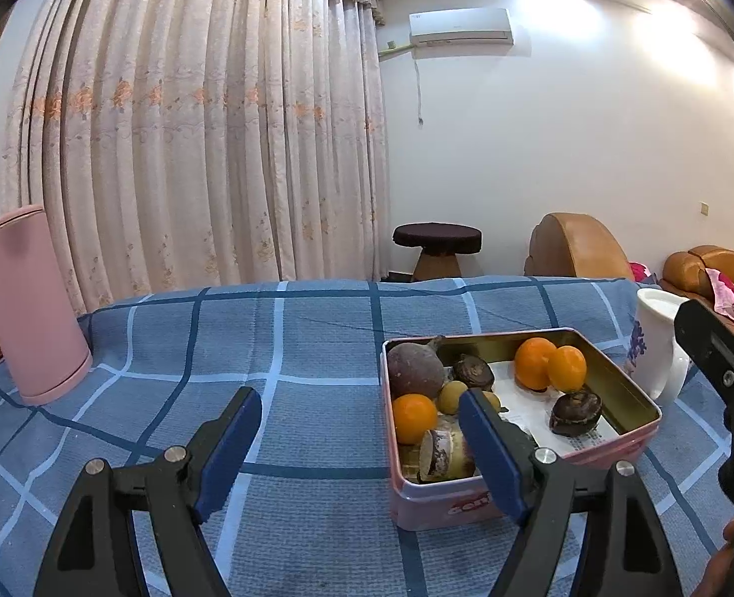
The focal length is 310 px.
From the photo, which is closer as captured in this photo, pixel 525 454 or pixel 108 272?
pixel 525 454

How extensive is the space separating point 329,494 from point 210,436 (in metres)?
0.12

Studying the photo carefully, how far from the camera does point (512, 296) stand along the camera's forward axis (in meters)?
0.33

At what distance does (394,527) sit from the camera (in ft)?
0.47

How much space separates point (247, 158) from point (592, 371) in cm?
136.0

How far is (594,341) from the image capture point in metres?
0.29

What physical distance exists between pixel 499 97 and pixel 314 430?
254.5 centimetres

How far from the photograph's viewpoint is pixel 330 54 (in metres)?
1.55

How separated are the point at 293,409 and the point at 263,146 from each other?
1.37 meters

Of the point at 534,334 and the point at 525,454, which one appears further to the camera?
the point at 534,334

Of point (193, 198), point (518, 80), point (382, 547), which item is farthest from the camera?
point (518, 80)

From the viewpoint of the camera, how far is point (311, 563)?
117mm

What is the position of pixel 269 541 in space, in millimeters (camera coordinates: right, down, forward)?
(-54, 137, 129)

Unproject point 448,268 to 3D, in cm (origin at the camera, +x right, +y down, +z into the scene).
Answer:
(55.9, -20.7, 205.7)

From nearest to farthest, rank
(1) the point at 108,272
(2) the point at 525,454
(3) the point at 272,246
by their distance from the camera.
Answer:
(2) the point at 525,454
(1) the point at 108,272
(3) the point at 272,246

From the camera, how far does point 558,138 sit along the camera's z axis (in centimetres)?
176.5

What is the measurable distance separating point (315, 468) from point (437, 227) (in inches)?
84.95

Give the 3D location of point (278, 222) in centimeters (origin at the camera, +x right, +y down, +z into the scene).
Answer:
(-43.0, -37.6, 144.1)

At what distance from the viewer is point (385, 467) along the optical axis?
0.19 m

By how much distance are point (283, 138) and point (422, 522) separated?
1563mm

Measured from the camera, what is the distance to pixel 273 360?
0.30m

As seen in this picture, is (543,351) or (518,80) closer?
(543,351)

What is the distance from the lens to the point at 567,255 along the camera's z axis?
104.2 centimetres
